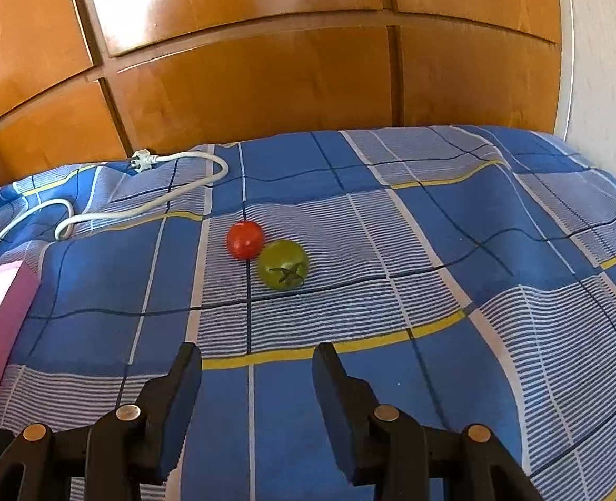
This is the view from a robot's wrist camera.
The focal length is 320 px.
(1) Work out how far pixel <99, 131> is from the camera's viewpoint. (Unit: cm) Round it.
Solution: 36 centimeters
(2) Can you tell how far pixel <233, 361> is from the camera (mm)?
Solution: 173 millimeters
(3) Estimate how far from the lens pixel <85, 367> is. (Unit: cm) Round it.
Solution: 16 centimeters
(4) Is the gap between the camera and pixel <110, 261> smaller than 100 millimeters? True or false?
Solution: false
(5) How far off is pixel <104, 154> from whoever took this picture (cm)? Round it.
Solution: 39 centimeters
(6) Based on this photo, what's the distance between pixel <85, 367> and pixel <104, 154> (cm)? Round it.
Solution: 35 centimeters
